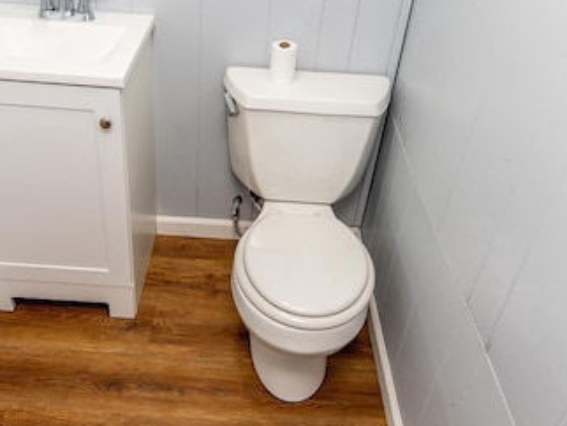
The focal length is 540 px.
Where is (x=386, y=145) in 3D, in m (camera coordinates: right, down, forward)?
(0.33, -0.22, 1.74)

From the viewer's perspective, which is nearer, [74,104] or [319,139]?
[74,104]

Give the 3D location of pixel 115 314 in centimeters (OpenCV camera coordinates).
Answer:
(-54, 32, 175)

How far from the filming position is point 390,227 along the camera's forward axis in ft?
5.47

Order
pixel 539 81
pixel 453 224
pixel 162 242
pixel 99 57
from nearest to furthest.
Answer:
pixel 539 81 < pixel 453 224 < pixel 99 57 < pixel 162 242

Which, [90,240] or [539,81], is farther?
[90,240]

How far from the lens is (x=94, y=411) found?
4.98ft

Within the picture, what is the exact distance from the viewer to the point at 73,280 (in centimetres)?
164

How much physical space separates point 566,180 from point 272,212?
956 millimetres

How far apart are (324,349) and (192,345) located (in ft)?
1.73

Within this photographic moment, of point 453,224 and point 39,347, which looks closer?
point 453,224

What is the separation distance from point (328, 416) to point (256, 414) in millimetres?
203

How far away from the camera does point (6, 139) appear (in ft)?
4.30

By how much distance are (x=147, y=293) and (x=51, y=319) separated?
0.31 meters

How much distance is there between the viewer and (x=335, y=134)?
156cm

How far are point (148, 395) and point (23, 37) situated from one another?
3.51 feet

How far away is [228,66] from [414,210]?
2.33 ft

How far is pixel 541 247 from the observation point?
33.3 inches

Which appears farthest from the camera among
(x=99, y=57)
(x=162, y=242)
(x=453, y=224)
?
(x=162, y=242)

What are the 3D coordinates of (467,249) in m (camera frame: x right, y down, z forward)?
(0.36, 0.07, 1.11)

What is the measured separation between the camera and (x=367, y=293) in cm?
139

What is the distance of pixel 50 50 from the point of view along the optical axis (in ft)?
4.71

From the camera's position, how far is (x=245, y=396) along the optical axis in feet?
5.27
